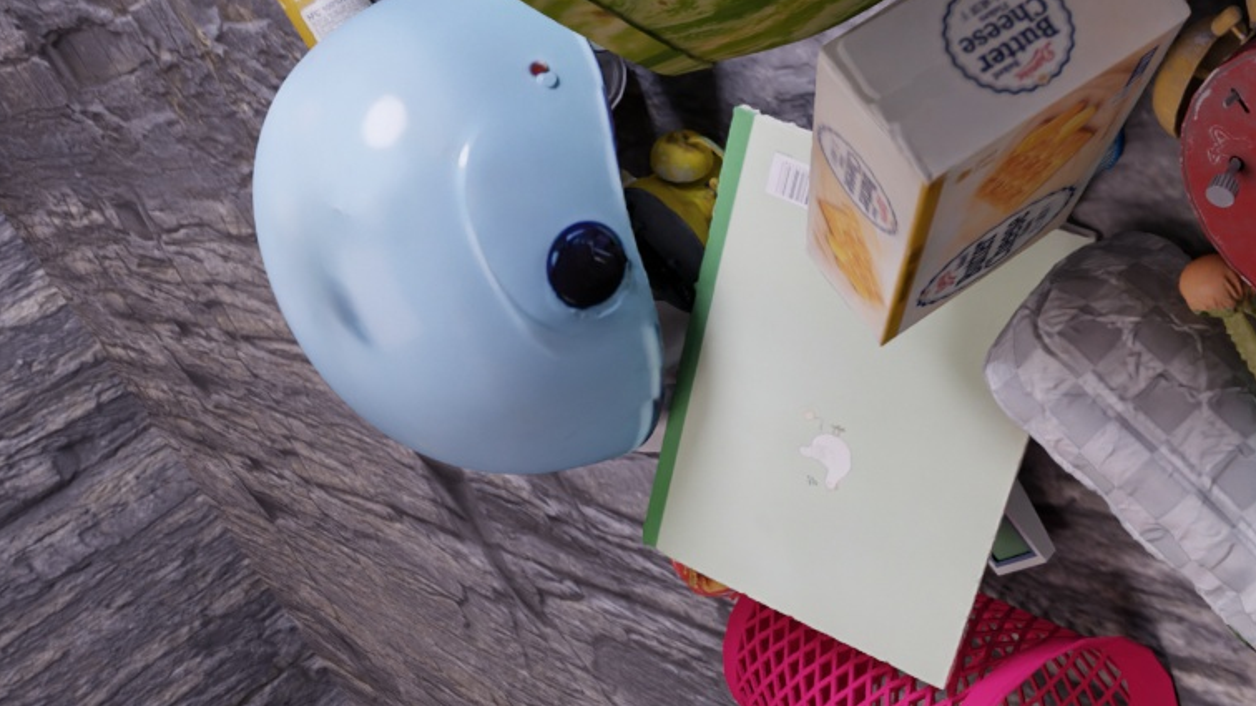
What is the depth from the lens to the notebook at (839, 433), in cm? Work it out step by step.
Edges: (1066, 230), (915, 679)
True size parallel to the image plane: about 23.0 cm
Apparent size = sqrt((1066 - 915)^2 + (679 - 230)^2) = 474 px
Focal length: about 1520 px
Depth = focal length * true size / apparent size = 1520 * 23.0 / 474 = 73.8 cm
